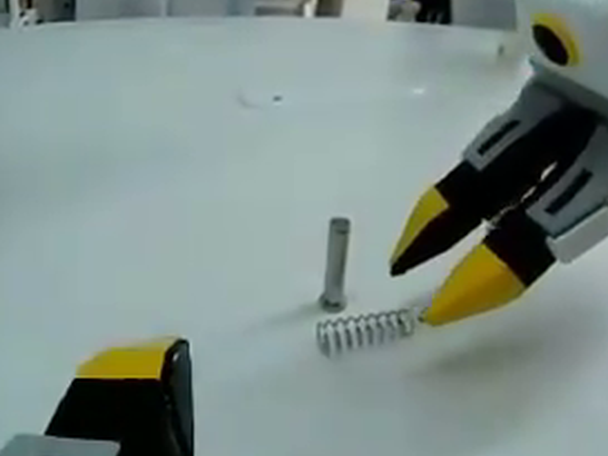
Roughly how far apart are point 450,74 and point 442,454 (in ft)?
2.47

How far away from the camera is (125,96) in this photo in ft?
1.77

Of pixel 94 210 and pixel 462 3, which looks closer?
pixel 94 210

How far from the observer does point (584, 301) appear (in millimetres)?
282

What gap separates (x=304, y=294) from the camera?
0.28 metres

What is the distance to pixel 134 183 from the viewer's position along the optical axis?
372mm

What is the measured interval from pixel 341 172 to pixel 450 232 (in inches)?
8.07

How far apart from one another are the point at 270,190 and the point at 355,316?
0.15 meters

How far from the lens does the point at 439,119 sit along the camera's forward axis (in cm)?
57.5

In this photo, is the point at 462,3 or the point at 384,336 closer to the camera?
the point at 384,336

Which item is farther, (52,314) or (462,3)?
(462,3)

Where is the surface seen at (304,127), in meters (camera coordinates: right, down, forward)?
(-0.001, -0.108, 0.506)

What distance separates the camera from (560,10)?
0.492 ft

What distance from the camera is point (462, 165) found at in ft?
0.76

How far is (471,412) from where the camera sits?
212 mm

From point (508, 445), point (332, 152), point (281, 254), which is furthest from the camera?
point (332, 152)

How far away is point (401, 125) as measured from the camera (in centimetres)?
54.2

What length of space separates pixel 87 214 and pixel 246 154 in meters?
0.17

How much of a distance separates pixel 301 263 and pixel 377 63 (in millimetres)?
597

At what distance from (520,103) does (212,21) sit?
3.046ft

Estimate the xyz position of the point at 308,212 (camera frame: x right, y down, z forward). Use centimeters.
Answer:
(0.4, -1.2, 36.2)

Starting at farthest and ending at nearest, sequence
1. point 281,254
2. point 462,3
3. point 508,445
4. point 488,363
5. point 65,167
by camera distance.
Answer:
point 462,3, point 65,167, point 281,254, point 488,363, point 508,445

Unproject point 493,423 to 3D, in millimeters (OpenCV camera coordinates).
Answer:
(86, 101, 206)
